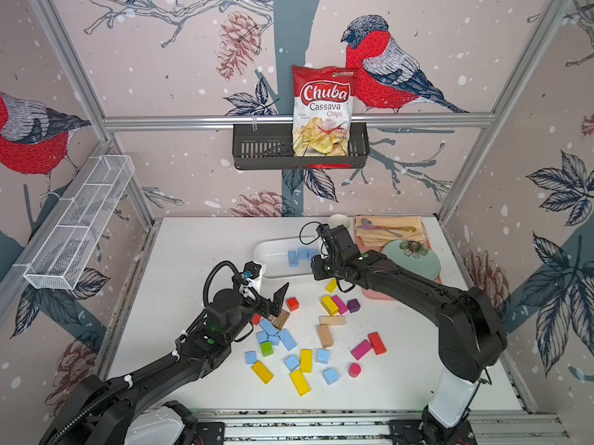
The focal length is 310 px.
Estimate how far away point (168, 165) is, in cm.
107.9
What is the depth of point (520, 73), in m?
0.828
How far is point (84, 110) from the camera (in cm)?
88.7
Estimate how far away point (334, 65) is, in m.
0.849
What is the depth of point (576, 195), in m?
0.705
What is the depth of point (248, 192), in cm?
117.7
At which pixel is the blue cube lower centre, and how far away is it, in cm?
(291, 361), 85.5 cm
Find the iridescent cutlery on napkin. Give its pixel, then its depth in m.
(367, 223), 1.184 m
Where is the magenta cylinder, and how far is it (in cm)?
(354, 369), 83.4 cm
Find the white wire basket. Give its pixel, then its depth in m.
(104, 178), 0.914 m
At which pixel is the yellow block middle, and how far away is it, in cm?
(306, 357), 86.6 cm
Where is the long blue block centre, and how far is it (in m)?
(287, 339), 0.905 m
